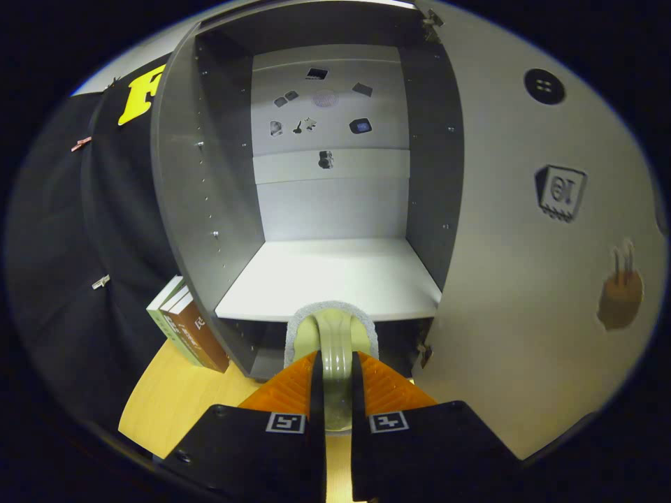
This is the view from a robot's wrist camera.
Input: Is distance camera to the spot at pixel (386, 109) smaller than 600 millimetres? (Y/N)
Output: Y
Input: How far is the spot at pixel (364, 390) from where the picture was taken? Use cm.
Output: Roughly 9.1 centimetres.
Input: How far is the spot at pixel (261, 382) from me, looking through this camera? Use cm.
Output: About 46.3 centimetres.
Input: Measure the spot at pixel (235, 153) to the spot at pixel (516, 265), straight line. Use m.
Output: Looks like 0.468 metres.
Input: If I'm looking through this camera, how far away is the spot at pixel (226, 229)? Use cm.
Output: I'd say 35.8 centimetres.
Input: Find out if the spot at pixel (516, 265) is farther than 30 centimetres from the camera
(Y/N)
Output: N
